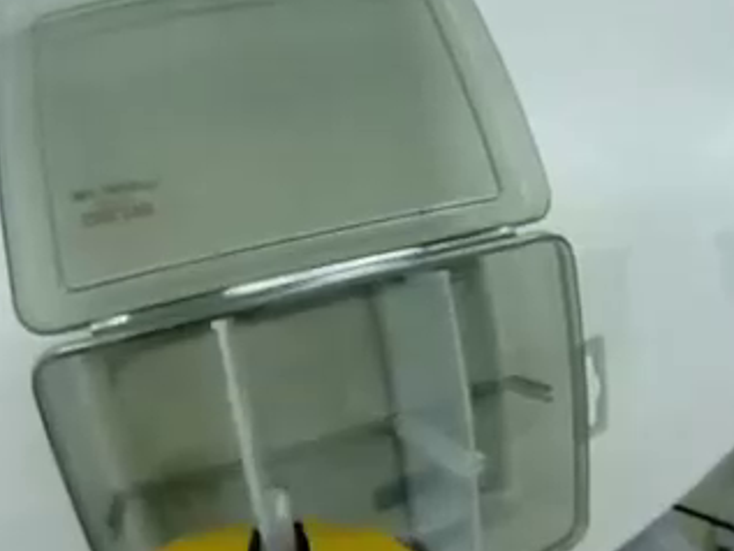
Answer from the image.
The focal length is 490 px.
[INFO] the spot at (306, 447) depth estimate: 17 cm.
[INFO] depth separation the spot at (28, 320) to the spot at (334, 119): 5 cm.
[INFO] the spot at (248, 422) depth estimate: 16 cm.
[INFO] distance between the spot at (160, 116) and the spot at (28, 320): 7 cm.
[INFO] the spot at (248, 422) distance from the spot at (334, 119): 10 cm.
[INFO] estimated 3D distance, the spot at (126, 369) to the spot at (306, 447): 7 cm.
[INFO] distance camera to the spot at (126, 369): 15 cm.
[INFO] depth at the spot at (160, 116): 13 cm.
